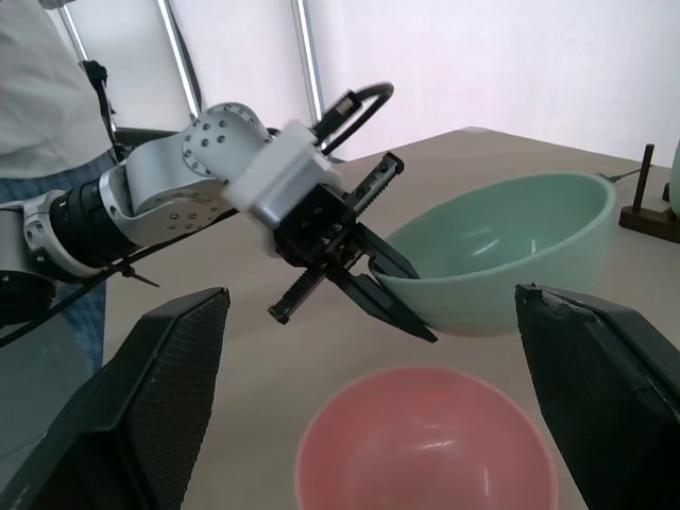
Relative to the camera, the person at (41, 96) sits at a depth of 0.851 m.
Along the camera's viewing axis, pixel (353, 468) is 0.273 m out.
In camera coordinates, pixel (343, 111) has a depth of 0.260 m.
The z-distance from the camera to pixel (294, 168) is 0.231 m.
Weighing pixel (607, 163) against pixel (305, 193) for camera distance, the nearer is pixel (305, 193).
